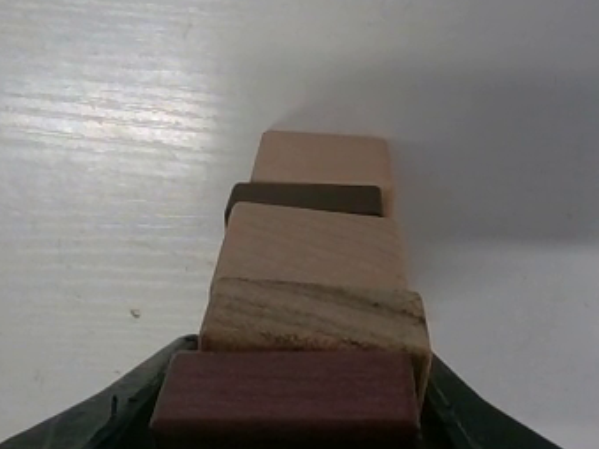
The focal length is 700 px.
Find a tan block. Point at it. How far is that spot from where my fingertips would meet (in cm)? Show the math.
Where the fingertips would meet: at (298, 357), depth ~ 14.9 cm
Tan block: at (251, 313), depth ~ 9.4 cm
Forward = object depth - fingertip depth = 9.4 - 14.9 = -5.5 cm
Right of the fingertips ~ -0.4 cm
Down from the fingertips ~ -1.3 cm
Total distance = sqrt(forward**2 + right**2 + down**2) = sqrt((-5.5)**2 + (-0.4)**2 + (-1.3)**2) = 5.7 cm
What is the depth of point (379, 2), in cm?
15.0
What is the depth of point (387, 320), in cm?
9.3
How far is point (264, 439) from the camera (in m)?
0.078
